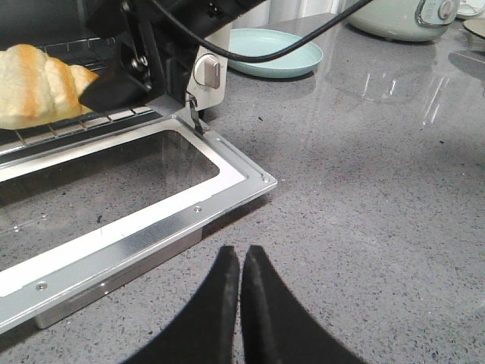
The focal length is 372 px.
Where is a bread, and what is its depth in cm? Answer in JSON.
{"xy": [34, 83], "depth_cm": 28.0}
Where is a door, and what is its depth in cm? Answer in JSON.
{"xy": [152, 220], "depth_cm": 29.1}
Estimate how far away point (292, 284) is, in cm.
29.6
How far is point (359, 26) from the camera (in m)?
0.844
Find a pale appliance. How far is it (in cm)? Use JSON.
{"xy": [394, 17], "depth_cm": 77.8}
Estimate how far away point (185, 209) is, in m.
0.303
